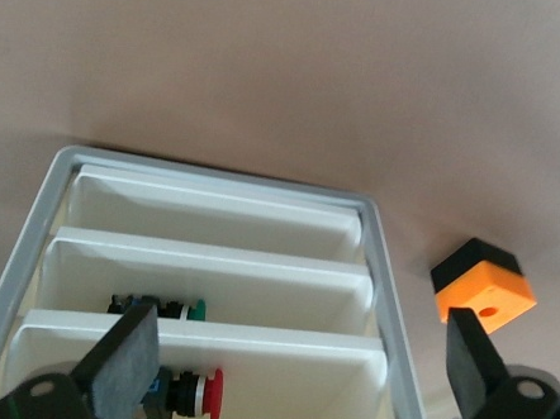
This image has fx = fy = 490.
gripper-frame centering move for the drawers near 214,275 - left: 9 centimeters, down: 6 centimeters
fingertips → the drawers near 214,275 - 26 centimeters
